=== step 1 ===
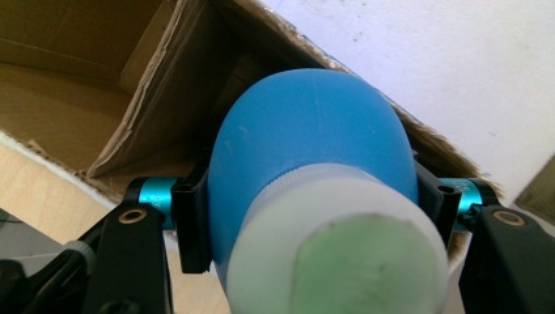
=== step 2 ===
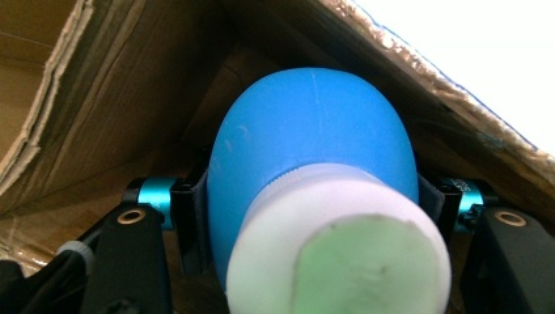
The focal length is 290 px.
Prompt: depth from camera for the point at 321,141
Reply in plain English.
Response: Relative to the camera, the point at 321,141 sits at a depth of 7.7 cm.

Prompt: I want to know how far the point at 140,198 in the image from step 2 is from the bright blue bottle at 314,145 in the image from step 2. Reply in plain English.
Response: Measured point to point, the point at 140,198 in the image from step 2 and the bright blue bottle at 314,145 in the image from step 2 are 5.3 cm apart.

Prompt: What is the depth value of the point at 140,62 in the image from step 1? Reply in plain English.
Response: Measured from the camera, the point at 140,62 in the image from step 1 is 27.0 cm away.

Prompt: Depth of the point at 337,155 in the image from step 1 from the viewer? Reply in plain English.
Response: The depth of the point at 337,155 in the image from step 1 is 7.5 cm.

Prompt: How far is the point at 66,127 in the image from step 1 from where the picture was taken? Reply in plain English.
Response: The point at 66,127 in the image from step 1 sits 14.1 cm from the camera.

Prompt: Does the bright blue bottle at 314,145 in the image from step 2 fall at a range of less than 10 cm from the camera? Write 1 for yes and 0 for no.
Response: 1

